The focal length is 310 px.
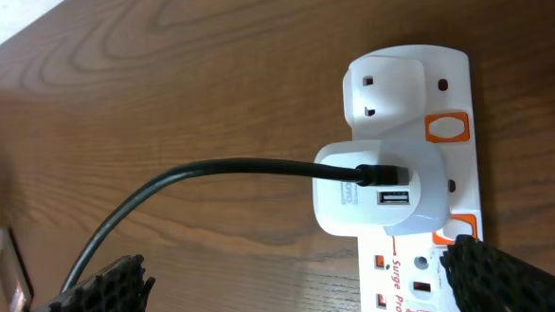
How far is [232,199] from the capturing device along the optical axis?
10.69 inches

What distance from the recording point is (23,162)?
0.53 m

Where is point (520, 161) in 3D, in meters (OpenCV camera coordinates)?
(0.132, 0.003, 0.162)

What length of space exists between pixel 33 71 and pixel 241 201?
1.626 feet

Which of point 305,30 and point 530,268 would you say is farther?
point 305,30

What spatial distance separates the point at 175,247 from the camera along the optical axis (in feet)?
1.01

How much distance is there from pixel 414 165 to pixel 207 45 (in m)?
0.23

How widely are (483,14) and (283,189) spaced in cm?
17.2

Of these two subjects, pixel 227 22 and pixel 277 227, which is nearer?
pixel 277 227

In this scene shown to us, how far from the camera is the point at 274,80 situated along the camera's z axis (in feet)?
0.83

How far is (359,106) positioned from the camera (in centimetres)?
18.4

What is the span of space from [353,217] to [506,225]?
0.09 m

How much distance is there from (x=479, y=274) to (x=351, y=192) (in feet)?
0.26

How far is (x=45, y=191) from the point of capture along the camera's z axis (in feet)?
1.58

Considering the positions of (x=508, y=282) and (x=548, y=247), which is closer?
(x=508, y=282)

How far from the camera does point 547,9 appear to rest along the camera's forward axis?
0.524ft

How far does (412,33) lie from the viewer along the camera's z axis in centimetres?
19.6

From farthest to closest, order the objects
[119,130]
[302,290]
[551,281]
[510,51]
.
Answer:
[119,130] → [302,290] → [510,51] → [551,281]

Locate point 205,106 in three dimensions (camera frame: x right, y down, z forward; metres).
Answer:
(-0.068, -0.047, 0.296)

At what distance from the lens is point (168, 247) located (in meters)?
0.32

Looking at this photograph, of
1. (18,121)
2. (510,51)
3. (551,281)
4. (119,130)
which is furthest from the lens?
(18,121)

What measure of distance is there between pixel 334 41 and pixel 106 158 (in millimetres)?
316

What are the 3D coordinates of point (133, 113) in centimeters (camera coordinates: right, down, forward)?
(-16.8, -5.0, 36.1)
